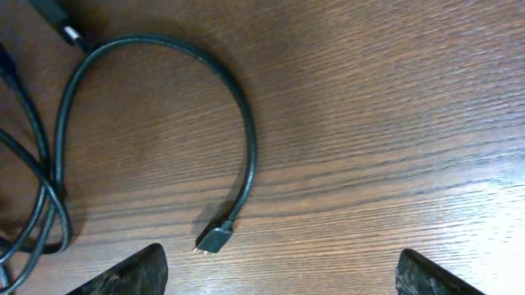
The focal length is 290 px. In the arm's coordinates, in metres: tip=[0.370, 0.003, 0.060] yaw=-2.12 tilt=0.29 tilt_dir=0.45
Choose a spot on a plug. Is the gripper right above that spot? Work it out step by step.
Plug: at (215, 235)
Spot straight below the gripper: (315, 189)
Gap right in the picture ≈ -0.059 m
Gap up in the picture ≈ -0.035 m
Picture right, in the arm's axes = (cos(yaw), sin(yaw)) = (cos(-2.12), sin(-2.12)) = (-0.522, -0.853)
Picture up, in the arm's axes = (-sin(yaw), cos(yaw)) = (0.853, -0.522)
Move = gap right × picture right + gap up × picture up = -0.059 × (-0.522, -0.853) + (-0.035) × (0.853, -0.522) = (0.001, 0.069) m
Target = tip + move = (0.370, 0.003) + (0.001, 0.069) = (0.371, 0.072) m
Distance to move = √(0.001² + 0.069²) = 0.069 m
Lined up (within 0.02 m)? 0.069 ≥ 0.02, so no
